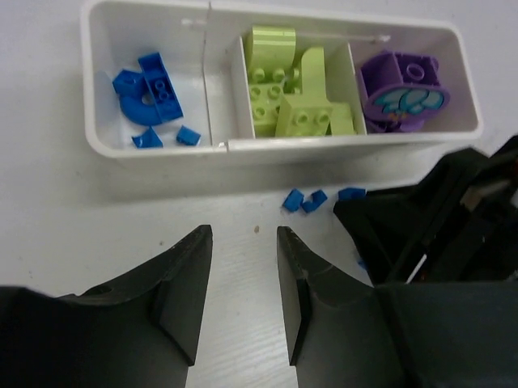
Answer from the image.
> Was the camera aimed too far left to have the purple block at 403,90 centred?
Yes.
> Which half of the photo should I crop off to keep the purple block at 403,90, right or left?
Left.
